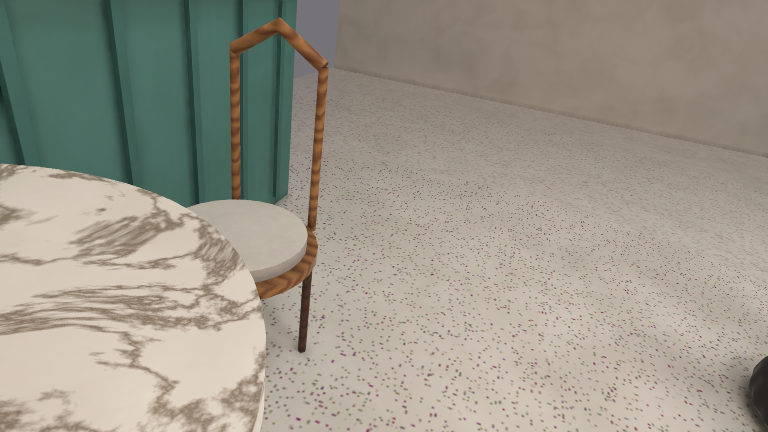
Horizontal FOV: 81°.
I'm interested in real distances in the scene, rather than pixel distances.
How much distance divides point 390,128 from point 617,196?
1.88 meters

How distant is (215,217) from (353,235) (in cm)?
105.0

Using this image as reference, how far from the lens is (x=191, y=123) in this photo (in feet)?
5.24

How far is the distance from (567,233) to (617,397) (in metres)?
1.22

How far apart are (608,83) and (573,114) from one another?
48.8 centimetres

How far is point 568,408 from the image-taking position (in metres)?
1.47

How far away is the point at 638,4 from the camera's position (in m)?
4.79

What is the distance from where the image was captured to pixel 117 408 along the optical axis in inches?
16.29

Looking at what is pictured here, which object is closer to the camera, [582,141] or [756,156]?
[582,141]

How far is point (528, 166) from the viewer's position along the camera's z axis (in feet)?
11.75

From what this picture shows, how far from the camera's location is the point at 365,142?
3536mm

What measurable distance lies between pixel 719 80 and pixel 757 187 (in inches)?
60.64

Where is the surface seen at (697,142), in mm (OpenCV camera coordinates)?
(3572, -838, 5155)

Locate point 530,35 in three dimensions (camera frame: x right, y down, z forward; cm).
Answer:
(168.8, -207.9, 521.1)

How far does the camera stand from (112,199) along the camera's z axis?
74.1 cm

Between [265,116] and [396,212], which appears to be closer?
[265,116]

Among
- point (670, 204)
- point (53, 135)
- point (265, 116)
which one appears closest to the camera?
point (53, 135)

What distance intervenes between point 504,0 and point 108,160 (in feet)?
16.30

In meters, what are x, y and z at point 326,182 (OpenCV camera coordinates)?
(-0.352, -0.205, 2.766)

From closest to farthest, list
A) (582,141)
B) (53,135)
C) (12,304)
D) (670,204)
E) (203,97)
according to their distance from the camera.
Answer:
(12,304) → (53,135) → (203,97) → (670,204) → (582,141)

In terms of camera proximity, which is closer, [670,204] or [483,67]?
[670,204]

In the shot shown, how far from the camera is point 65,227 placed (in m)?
0.65

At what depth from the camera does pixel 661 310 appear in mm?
2047
